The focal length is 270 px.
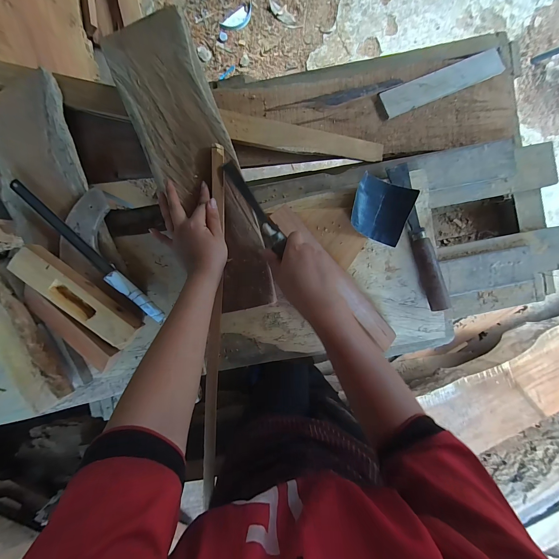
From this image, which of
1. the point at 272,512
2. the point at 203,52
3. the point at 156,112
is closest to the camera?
the point at 272,512

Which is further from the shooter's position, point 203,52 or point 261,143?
point 203,52

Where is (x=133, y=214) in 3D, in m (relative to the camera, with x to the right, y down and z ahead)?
(-0.264, -0.117, 0.483)

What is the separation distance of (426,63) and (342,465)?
754 millimetres

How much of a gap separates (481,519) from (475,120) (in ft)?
2.104

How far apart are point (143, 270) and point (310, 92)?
1.501 ft

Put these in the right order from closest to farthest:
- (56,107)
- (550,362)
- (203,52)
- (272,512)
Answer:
(272,512) < (56,107) < (550,362) < (203,52)

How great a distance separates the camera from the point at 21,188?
0.431 metres

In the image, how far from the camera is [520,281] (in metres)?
0.486

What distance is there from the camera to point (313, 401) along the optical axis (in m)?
0.604

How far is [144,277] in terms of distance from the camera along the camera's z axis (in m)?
0.469

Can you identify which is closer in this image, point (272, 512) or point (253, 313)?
point (272, 512)

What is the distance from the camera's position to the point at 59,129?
0.436 meters

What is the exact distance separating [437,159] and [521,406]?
0.991 meters

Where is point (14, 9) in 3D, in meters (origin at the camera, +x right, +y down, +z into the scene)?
(-0.804, -0.820, 0.806)

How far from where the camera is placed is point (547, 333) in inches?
37.87

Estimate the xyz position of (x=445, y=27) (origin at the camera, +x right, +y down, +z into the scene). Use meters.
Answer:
(0.733, -1.114, 1.175)

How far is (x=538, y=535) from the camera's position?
1.029 m

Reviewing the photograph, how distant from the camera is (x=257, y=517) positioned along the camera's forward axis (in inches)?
9.14

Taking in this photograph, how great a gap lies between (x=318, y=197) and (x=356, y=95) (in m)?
0.216

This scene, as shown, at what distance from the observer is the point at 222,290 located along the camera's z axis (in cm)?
41.2

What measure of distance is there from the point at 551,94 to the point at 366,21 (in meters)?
0.914

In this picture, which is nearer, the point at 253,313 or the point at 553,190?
the point at 253,313
